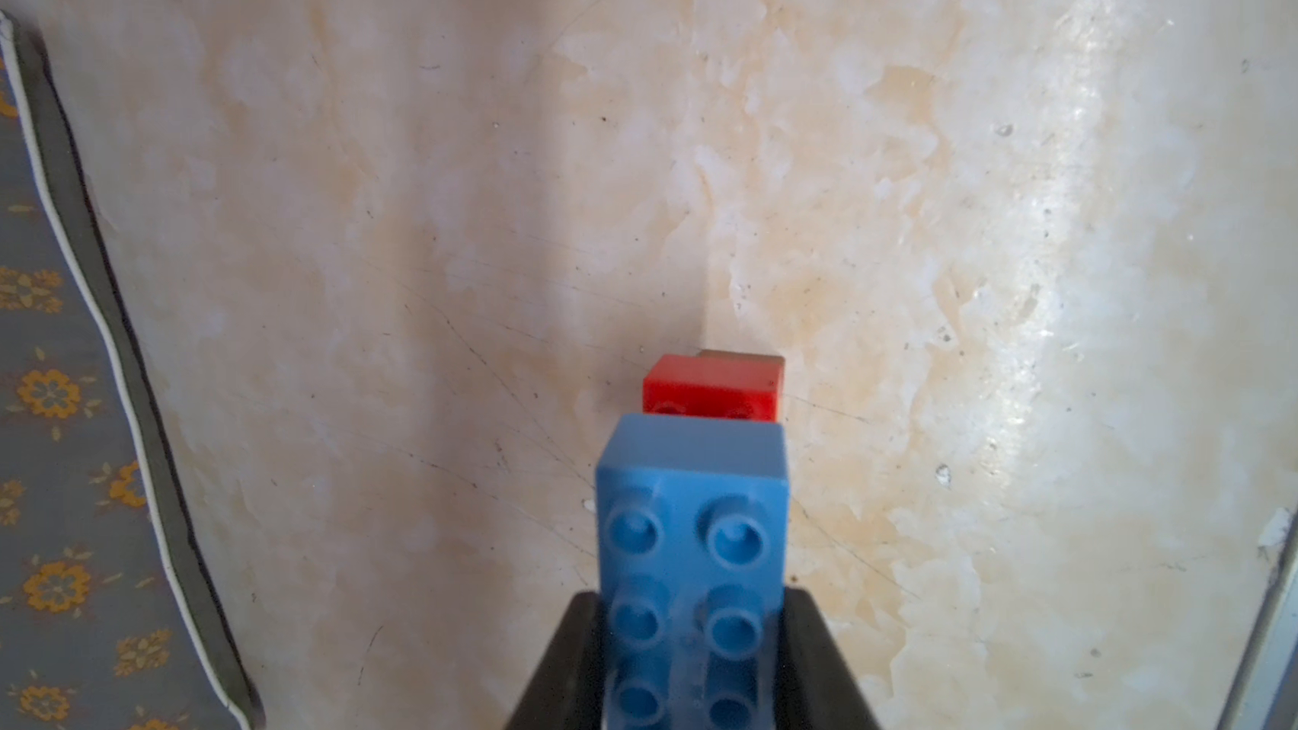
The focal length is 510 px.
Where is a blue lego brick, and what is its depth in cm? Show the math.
Location: (692, 478)
Endpoints: (604, 599), (780, 606)
Apparent span = sqrt((780 - 604)**2 + (606 - 599)**2) = 176 px
Real span ~ 2.8 cm
Distance from the camera = focal length * real span / apparent span = 510 * 2.8 / 176 = 8.1 cm
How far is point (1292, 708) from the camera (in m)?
0.182
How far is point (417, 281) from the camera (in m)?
0.217
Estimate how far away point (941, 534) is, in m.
0.194
